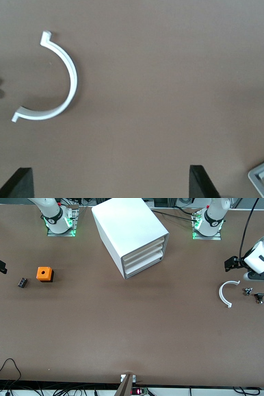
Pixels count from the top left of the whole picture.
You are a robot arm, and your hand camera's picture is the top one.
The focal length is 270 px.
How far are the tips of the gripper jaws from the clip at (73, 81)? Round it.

about 14 inches

